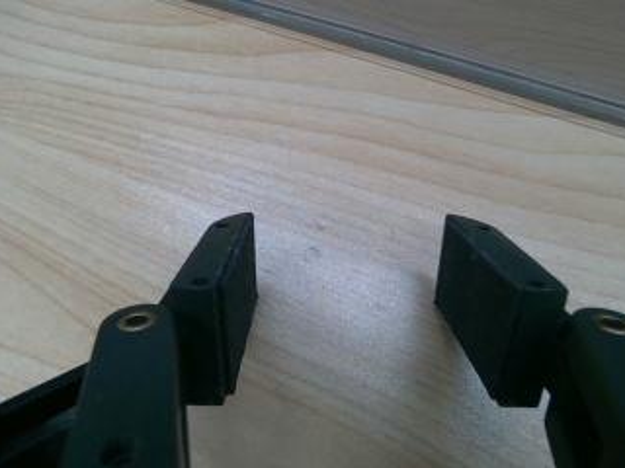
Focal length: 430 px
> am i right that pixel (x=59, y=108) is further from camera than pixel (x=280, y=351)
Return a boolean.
True
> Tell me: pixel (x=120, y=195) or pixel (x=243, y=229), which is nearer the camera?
Pixel (x=243, y=229)
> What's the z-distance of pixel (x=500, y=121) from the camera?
5.6 inches
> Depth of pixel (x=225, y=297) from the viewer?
2.7 inches
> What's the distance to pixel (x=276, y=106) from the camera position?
5.7 inches
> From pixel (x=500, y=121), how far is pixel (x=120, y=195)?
4.9 inches
